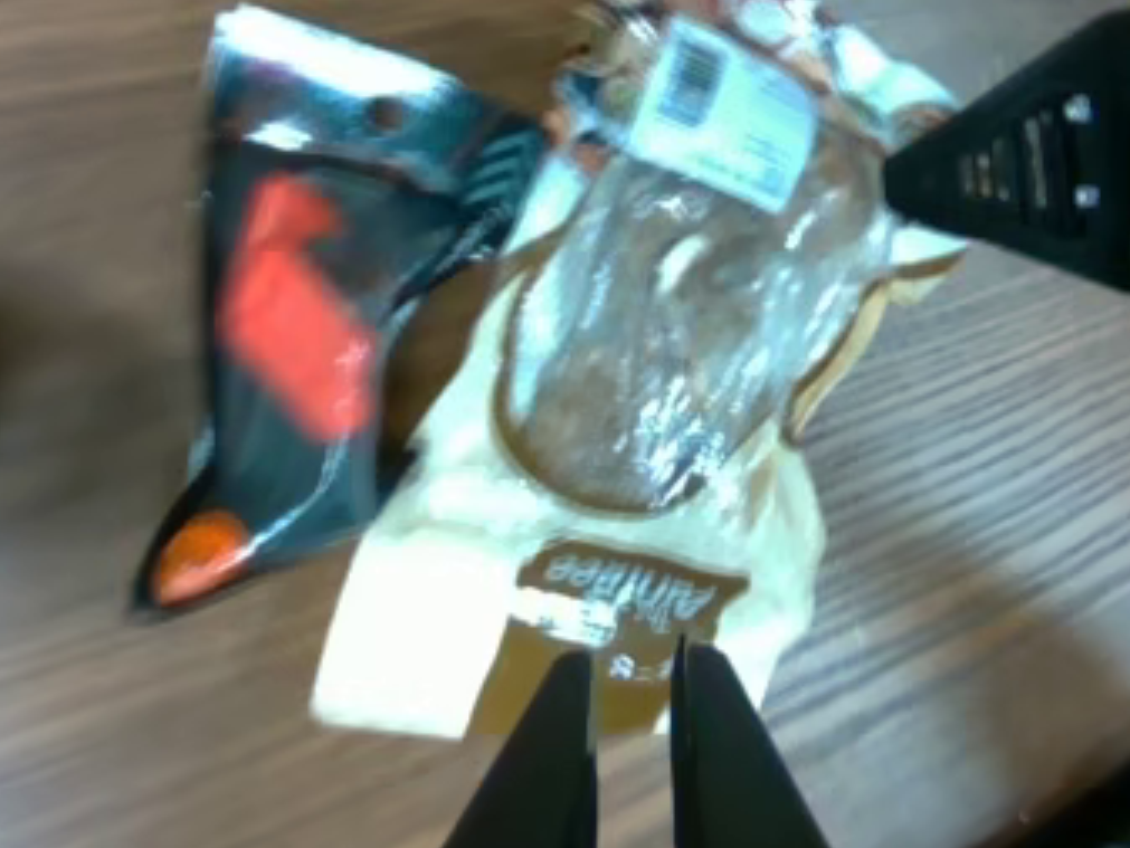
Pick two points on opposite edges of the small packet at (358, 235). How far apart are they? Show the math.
Physical size: about 12.1 cm
Edges: (314, 551), (384, 53)
Apparent size = sqrt((384 - 314)^2 + (551 - 53)^2) = 503 px
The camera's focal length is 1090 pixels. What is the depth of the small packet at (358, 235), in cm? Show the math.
Depth = focal length * physical size / apparent size = 1090 * 12.1 / 503 = 26.2 cm
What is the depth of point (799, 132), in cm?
30.1
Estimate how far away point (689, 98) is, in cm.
28.9
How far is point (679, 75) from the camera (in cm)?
28.8
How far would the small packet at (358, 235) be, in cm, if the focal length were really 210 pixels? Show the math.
Depth = focal length * physical size / apparent size = 210 * 12.1 / 503 = 5.1 cm
